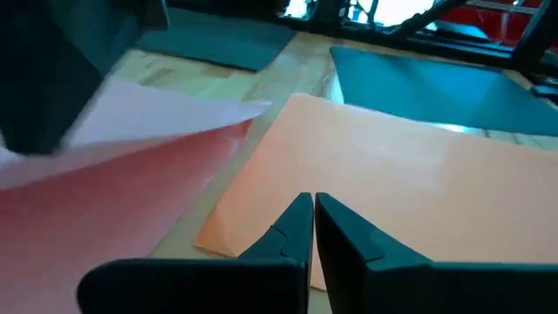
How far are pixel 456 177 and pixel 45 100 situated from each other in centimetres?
29.6

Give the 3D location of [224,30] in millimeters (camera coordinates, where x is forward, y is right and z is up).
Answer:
(520, -105, 240)

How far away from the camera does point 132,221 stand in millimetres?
184

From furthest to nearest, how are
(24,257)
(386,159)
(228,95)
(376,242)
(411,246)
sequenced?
1. (228,95)
2. (386,159)
3. (411,246)
4. (24,257)
5. (376,242)

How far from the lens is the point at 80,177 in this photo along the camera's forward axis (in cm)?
20.8

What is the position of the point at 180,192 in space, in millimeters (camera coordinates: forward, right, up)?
(209, -75, -24)

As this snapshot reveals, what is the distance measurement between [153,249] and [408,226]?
0.580 feet

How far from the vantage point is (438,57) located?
0.505 metres

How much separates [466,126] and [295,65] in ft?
0.806

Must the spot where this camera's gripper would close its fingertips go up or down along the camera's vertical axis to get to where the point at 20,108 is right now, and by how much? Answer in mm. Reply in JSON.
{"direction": "up", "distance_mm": 36}

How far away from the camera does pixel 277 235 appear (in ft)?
0.232

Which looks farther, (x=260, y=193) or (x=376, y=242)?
(x=260, y=193)

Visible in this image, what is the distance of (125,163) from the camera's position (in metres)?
0.225

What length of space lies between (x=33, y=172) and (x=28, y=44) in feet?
0.513

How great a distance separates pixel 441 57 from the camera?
50.2 cm

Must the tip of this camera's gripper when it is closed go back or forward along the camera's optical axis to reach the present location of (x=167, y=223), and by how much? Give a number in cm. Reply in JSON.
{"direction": "forward", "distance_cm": 7.6}

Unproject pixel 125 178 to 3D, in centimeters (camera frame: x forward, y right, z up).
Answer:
(21.3, -11.8, -1.4)

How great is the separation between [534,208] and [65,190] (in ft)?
1.223

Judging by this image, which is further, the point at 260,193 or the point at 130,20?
the point at 260,193

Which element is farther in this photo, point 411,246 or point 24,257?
point 411,246

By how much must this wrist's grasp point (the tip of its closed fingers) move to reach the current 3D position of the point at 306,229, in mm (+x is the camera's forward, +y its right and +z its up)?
(-35, -3, 1)

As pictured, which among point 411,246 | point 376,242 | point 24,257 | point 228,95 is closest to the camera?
point 376,242

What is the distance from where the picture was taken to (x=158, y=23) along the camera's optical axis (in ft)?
0.442

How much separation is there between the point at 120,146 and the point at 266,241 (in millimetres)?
222

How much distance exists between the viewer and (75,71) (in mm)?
98

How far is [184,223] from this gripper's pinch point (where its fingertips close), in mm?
111

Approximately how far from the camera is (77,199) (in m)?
0.192
